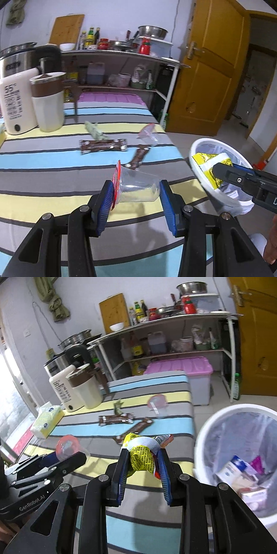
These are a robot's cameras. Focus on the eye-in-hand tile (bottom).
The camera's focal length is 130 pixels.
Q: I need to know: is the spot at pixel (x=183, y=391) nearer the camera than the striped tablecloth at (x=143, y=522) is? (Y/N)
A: N
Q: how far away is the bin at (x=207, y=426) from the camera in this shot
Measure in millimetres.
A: approximately 214 millimetres
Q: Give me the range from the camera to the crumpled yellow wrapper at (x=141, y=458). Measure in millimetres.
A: approximately 105 millimetres
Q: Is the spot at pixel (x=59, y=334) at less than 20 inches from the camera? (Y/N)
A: N
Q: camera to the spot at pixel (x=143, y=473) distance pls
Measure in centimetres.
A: approximately 19.4 centimetres
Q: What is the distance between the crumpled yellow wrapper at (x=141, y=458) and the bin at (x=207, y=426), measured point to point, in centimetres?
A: approximately 16.5 centimetres
